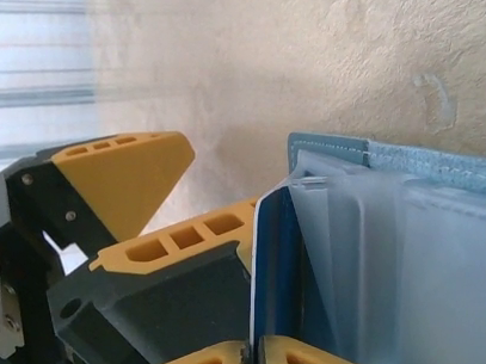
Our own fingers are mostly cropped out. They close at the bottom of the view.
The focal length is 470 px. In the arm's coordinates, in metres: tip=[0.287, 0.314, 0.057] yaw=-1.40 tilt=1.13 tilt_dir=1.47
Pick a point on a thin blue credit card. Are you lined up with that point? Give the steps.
Thin blue credit card: pixel (271, 265)
Spot straight below the gripper: (358, 331)
Offset right in the picture ~ -0.013 m
Offset up in the picture ~ 0.013 m
Picture right, in the arm's axes = (cos(yaw), sin(yaw)) = (cos(-1.40), sin(-1.40)) = (0.170, -0.985)
Picture up, in the arm's axes = (-sin(yaw), cos(yaw)) = (0.985, 0.170)
Move = offset right * picture right + offset up * picture up = -0.013 * (0.170, -0.985) + 0.013 * (0.985, 0.170) = (0.011, 0.015) m
New position = tip + move = (0.287, 0.314) + (0.011, 0.015) = (0.298, 0.329) m
Distance to move = sqrt(0.011**2 + 0.015**2) = 0.019 m
Lined up (within 0.02 m)? 0.019 < 0.02, so yes
